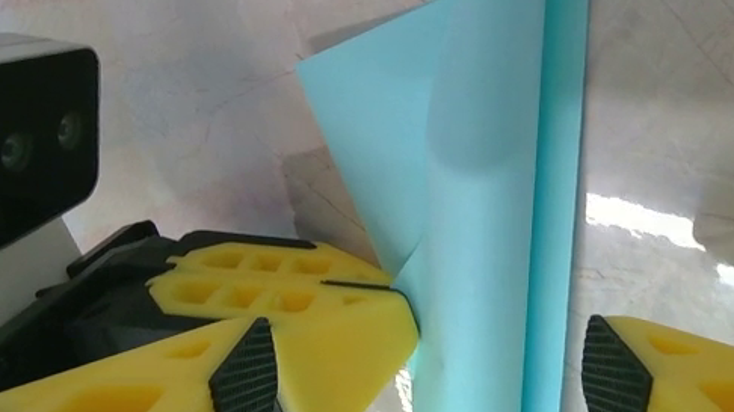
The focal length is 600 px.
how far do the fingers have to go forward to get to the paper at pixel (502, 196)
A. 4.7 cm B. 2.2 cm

B

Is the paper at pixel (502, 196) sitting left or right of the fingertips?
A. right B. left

A

